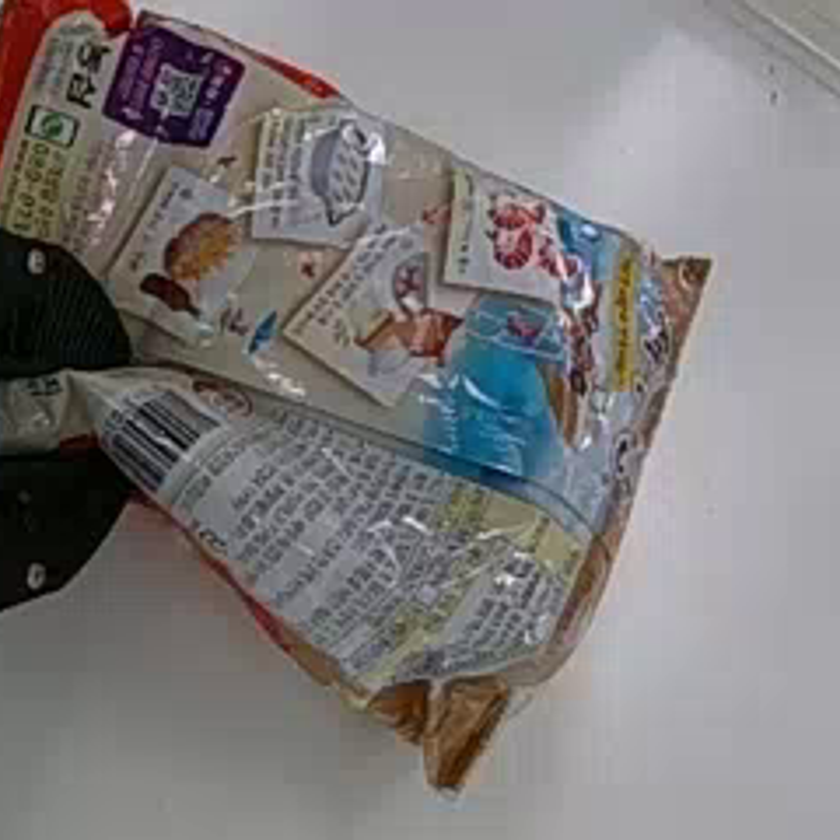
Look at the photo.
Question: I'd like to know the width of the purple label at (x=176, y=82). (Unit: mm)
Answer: I'd put it at 27 millimeters.

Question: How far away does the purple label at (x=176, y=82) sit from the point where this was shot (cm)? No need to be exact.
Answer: It's about 18 centimeters away.

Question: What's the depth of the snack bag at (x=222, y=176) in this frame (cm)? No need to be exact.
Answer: 18 centimeters from the camera.

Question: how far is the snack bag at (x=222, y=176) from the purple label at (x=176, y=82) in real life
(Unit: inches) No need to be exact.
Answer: They're about 1 inch apart.

